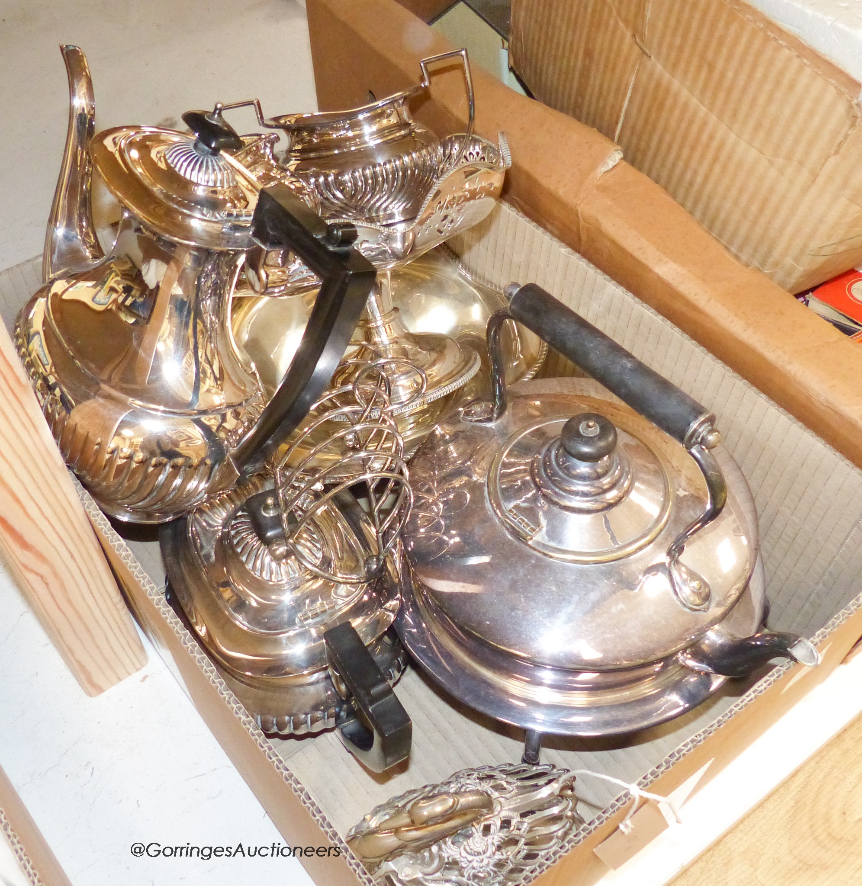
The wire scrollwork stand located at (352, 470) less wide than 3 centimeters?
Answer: nope
